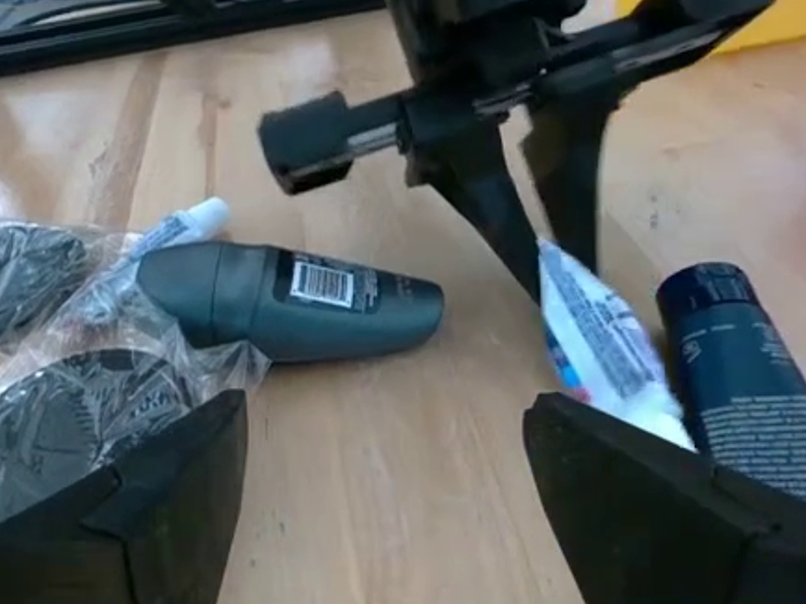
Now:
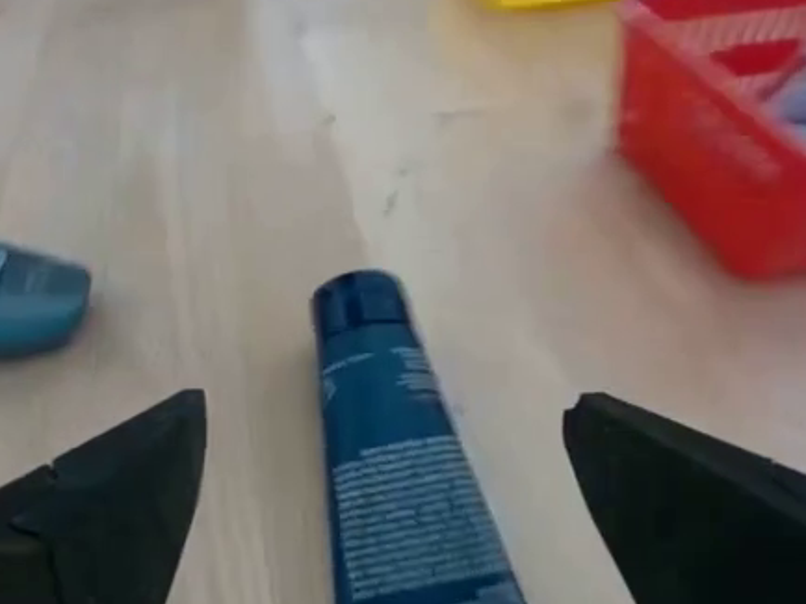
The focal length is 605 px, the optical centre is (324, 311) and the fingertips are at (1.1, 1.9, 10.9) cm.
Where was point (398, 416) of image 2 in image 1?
[761, 375]
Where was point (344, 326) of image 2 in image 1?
[695, 307]
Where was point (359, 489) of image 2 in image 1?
[732, 428]
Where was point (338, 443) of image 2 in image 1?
[705, 392]
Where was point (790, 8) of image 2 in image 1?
out of view
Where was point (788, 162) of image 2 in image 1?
out of view
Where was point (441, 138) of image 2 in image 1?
[679, 168]
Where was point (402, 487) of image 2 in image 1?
[773, 431]
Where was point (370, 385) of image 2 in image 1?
[731, 350]
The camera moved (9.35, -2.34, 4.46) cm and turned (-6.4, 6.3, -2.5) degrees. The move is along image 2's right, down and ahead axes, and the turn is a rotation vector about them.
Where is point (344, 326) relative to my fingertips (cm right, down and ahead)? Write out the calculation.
Match in image 1: (695, 307)
Lens distortion: small
Corrected for the turn = (695, 307) rotated by (6.4, -6.3, 2.5) degrees = (612, 255)
Parallax in x = 612 - 344 = 268 px
Pixels from centre = 612 - 324 = 288 px
Depth = (focal length * move right - pixels from centre * move ahead) / parallax = (605 * 9.35 - 288 * 4.46) / 268 = (5656.75 - 1284.48) / 268 = 4372.27 / 268 = 16.3 cm
Right of the camera = (x - centre x) * depth / focal length = (344 - 324) * 16.3 / 605 = 0.5 cm
Down from the camera = (y - centre y) * depth / focal length = (326 - 311) * 16.3 / 605 = 0.4 cm
Offset = (right, down, depth) - fingertips = (0.5, 0.4, 16.3) - (1.1, 1.9, 10.9) = (-0.6, -1.5, 5.4) cm
Between the fingers? no
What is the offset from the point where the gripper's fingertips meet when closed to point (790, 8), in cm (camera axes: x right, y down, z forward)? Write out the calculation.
Match in image 1: out of view, so can't triangulate
Depth ~ 23.2 cm
Right of the camera ~ 18.1 cm
Down from the camera ~ -11.8 cm
Offset = (right, down, depth) - fingertips = (18.1, -11.8, 23.2) - (1.1, 1.9, 10.9) = (17.0, -13.7, 12.3) cm
Between the fingers? no
